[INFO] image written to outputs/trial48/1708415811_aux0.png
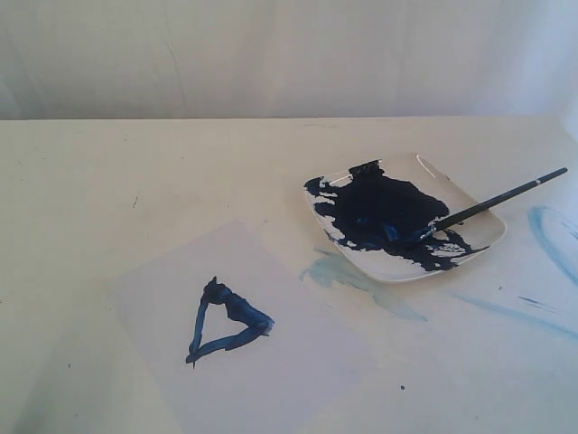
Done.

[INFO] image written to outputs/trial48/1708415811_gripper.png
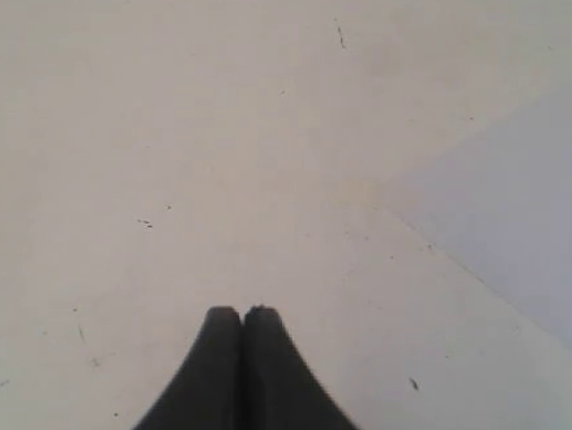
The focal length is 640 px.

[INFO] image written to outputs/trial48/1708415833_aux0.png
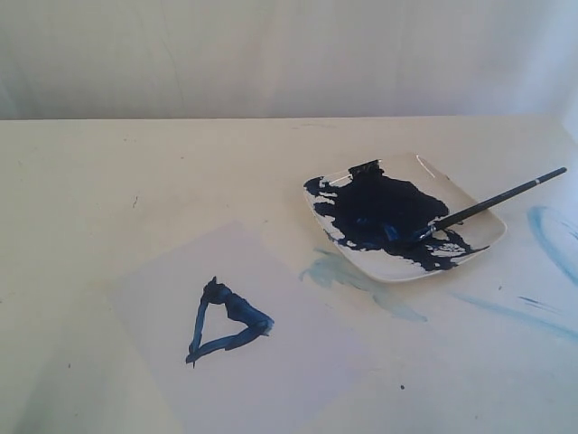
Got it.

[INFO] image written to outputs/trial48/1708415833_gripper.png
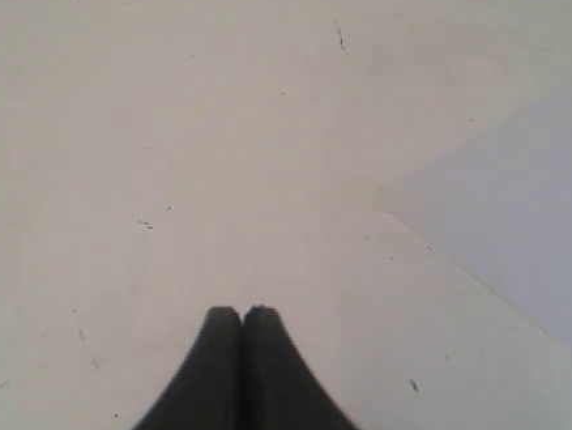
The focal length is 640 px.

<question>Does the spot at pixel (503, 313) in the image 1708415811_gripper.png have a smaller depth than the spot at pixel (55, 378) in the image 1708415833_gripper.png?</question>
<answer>no</answer>
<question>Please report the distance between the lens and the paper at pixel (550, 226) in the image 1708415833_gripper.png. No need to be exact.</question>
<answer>13 inches</answer>
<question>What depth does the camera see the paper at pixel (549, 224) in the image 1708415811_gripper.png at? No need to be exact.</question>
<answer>13 inches</answer>
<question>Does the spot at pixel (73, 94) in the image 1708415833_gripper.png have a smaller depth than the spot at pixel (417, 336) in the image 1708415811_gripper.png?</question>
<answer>no</answer>
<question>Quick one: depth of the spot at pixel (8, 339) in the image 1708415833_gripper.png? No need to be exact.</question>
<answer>10 inches</answer>
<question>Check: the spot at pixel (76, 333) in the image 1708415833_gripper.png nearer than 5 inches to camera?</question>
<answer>no</answer>
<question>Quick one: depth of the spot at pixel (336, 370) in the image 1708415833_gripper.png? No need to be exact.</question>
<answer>10 inches</answer>
